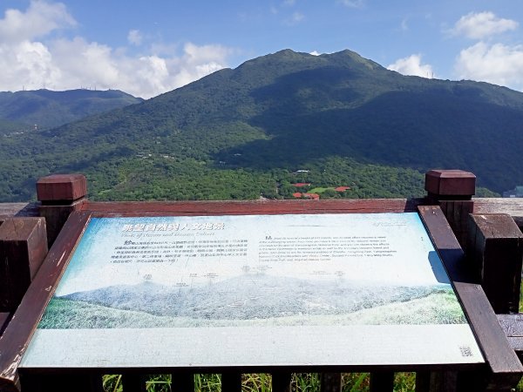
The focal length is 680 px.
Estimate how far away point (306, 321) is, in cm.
148.4
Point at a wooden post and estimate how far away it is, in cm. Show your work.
Location: (452, 198)
Endpoints: (444, 170), (465, 248)
Apparent size = sqrt((465 - 444)**2 + (248 - 170)**2) = 81 px
Actual size ~ 21.6 cm
Distance from the camera = focal length * actual size / apparent size = 680 * 21.6 / 81 = 181.3 cm
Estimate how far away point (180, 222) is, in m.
1.75
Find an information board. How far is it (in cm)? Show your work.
Location: (254, 296)
Endpoints: (49, 303), (453, 293)
Apparent size = sqrt((453 - 49)**2 + (303 - 293)**2) = 404 px
Actual size ~ 91.8 cm
Distance from the camera = focal length * actual size / apparent size = 680 * 91.8 / 404 = 154.5 cm
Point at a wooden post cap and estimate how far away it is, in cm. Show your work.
Location: (62, 187)
Endpoints: (37, 190), (86, 185)
Apparent size = sqrt((86 - 37)**2 + (190 - 185)**2) = 49 px
Actual size ~ 13.1 cm
Distance from the camera = focal length * actual size / apparent size = 680 * 13.1 / 49 = 181.8 cm
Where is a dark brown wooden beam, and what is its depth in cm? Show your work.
Location: (252, 206)
Endpoints: (82, 209), (424, 201)
Apparent size = sqrt((424 - 82)**2 + (209 - 201)**2) = 342 px
Actual size ~ 90.5 cm
Distance from the camera = focal length * actual size / apparent size = 680 * 90.5 / 342 = 179.9 cm
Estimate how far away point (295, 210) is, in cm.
177.3
